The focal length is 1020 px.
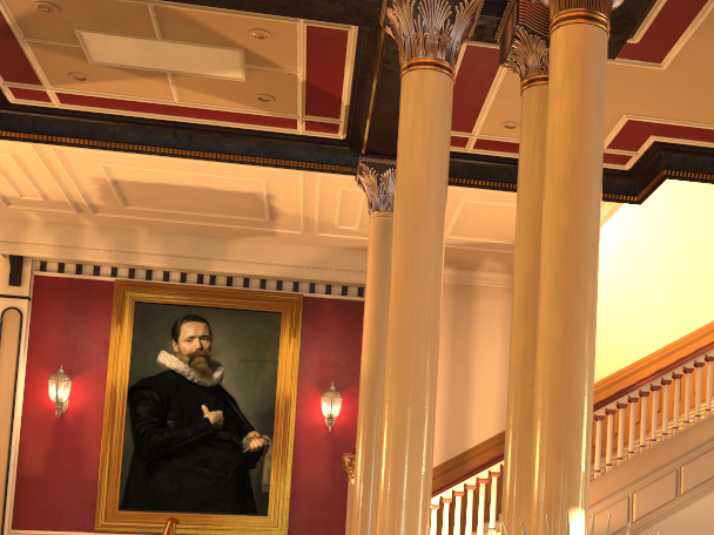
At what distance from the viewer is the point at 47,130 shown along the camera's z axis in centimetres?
1062

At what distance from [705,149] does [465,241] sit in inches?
177

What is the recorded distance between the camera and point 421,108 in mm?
7012

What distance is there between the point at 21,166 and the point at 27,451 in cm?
396

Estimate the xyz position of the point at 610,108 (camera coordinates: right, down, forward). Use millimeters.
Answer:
(2264, -1435, 9431)

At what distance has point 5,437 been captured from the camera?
556 inches

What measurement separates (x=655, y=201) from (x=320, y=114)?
7611 millimetres

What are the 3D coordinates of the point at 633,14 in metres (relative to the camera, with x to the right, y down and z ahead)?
(1.88, -1.73, 7.28)

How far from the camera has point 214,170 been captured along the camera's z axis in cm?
1219

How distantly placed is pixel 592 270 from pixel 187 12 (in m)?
4.17

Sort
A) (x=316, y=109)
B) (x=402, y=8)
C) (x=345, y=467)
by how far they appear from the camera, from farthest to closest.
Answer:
(x=345, y=467)
(x=316, y=109)
(x=402, y=8)

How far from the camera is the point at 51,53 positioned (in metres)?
9.47

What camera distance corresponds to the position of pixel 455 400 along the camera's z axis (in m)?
14.9

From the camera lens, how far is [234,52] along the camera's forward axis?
358 inches

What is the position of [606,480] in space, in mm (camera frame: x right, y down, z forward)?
(2769, 2320, 10918)

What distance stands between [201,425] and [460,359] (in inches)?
150

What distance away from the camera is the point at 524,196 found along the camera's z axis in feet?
22.9

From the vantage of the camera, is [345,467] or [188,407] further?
[188,407]

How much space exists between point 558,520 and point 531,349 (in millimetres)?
1418

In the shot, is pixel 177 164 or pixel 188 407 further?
pixel 188 407

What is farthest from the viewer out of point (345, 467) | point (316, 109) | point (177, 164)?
point (177, 164)

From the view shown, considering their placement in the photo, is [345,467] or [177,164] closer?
[345,467]

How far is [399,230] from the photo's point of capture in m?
6.85
